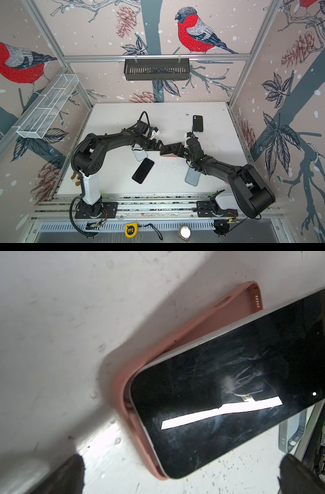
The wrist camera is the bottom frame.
For the next grasp on the white-edged phone at (243,384), shift left or shift right? Reply in plain English. Relative to the end effector, the white-edged phone at (243,384) falls on the right.
How much should the claw move across and up or down to aim at the pink phone case at (175,338)? Reply in plain English. In the wrist camera view, aligning the jaws with the pink phone case at (175,338) takes a move of 0.2 cm left and 3.8 cm up.
How far away along the pointing direction is the white-edged phone at (243,384) from the gripper fingertips? Reply in plain English. The forward distance from the fingertips along the gripper's pointing direction to the white-edged phone at (243,384) is 3.5 cm.
